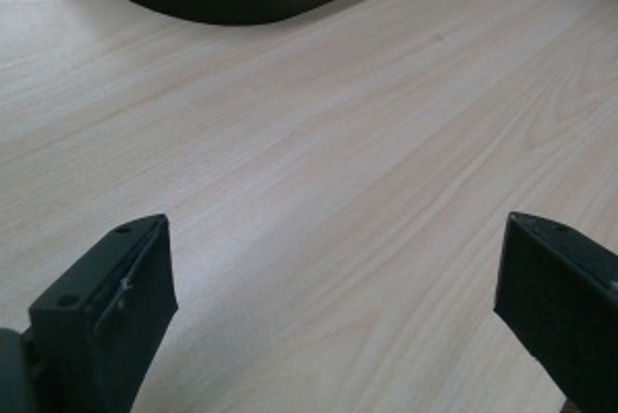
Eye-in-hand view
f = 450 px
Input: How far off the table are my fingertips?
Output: 4.9 centimeters
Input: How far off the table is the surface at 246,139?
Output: 0.0 centimeters
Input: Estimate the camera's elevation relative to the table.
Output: 14.4 centimeters
